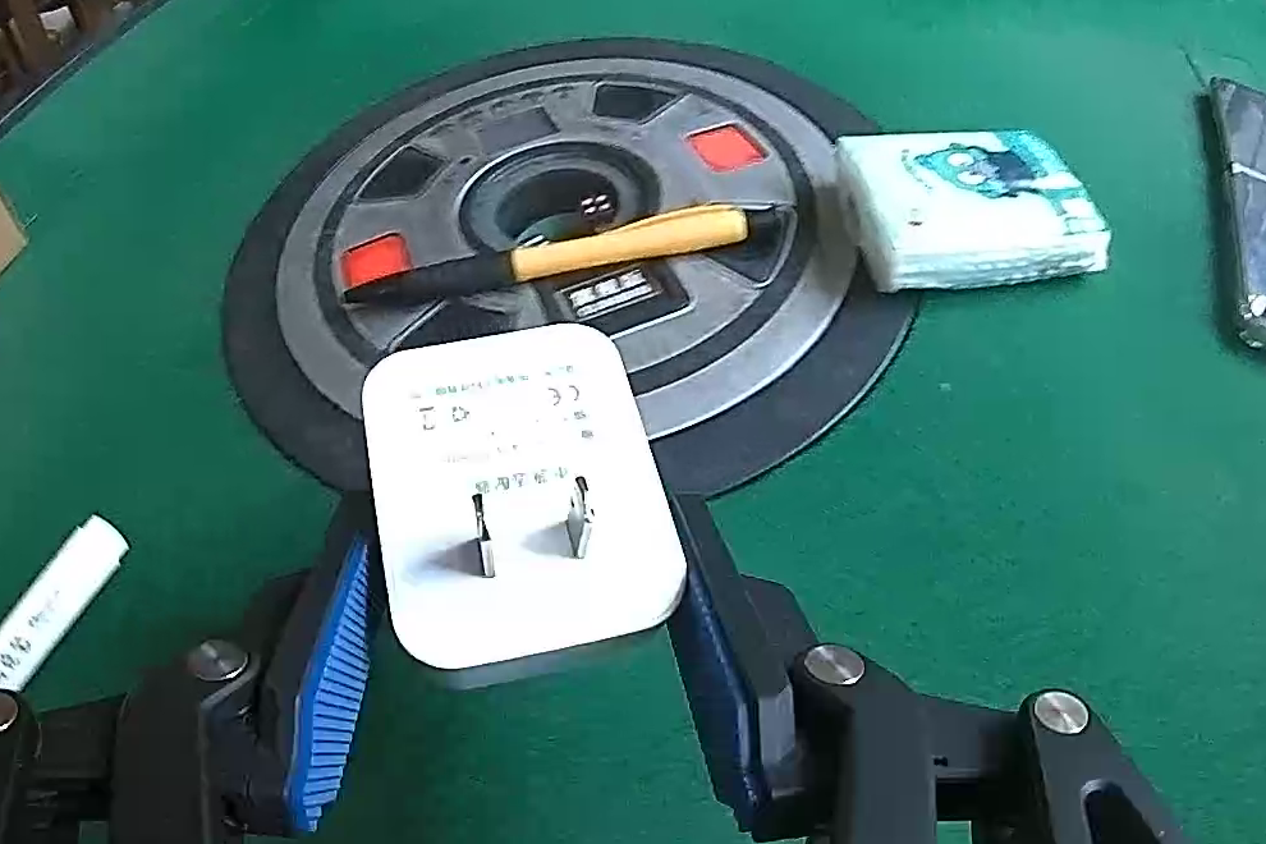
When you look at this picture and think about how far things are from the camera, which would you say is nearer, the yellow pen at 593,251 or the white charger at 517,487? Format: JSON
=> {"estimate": "white charger"}
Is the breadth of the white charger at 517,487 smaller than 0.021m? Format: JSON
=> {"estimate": false}
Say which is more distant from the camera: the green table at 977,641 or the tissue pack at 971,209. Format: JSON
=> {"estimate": "tissue pack"}
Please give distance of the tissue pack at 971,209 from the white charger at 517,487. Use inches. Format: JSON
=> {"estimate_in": 6.4}
